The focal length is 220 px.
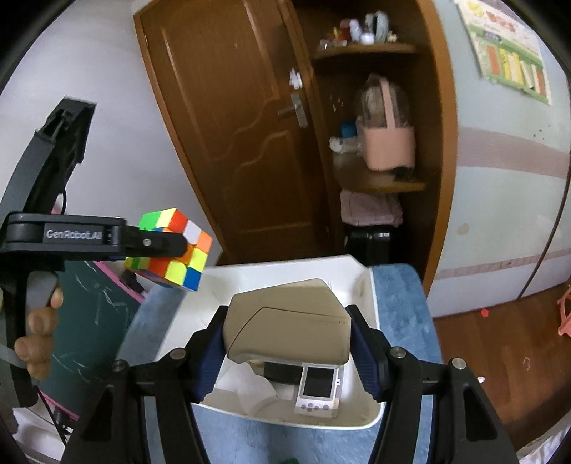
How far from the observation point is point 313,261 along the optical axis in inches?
13.18

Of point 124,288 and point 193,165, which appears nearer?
point 124,288

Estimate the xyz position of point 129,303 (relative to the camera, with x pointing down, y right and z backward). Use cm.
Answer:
(16.3, -51.4, -55.6)

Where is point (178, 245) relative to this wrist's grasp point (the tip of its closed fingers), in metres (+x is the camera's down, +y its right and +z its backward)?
(-0.042, -0.082, -0.018)

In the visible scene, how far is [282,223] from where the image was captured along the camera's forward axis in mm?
1402

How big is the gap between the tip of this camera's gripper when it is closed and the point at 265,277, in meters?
0.250

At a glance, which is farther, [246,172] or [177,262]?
[246,172]

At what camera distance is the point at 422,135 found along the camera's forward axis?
0.480 m

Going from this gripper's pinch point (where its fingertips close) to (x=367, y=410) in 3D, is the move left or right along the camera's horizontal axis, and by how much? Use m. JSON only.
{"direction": "right", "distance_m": 0.098}

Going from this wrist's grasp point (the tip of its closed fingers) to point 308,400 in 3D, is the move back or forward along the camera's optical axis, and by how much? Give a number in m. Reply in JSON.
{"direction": "forward", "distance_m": 0.102}

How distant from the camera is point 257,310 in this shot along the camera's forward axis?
3.67 inches

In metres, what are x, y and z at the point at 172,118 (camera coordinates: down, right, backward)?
(-0.787, -0.686, -0.987)

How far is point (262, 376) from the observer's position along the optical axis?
28.3 centimetres

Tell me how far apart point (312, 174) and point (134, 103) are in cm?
109.0

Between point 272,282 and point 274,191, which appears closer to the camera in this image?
point 272,282

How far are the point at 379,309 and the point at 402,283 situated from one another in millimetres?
69

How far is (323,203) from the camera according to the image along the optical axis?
1265 millimetres

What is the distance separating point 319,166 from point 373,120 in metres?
0.581

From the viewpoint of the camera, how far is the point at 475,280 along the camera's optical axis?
0.677 metres

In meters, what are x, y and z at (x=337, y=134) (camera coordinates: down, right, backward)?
(-0.579, 0.237, -0.958)

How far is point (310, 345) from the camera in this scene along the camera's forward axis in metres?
0.081

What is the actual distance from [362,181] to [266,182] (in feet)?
2.381

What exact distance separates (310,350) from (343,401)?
23.4cm

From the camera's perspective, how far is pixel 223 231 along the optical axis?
1524mm

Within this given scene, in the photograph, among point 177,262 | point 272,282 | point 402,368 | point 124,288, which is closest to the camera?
point 402,368

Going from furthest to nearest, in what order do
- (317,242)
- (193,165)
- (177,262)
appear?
(317,242), (193,165), (177,262)

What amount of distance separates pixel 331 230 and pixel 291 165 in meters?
0.490
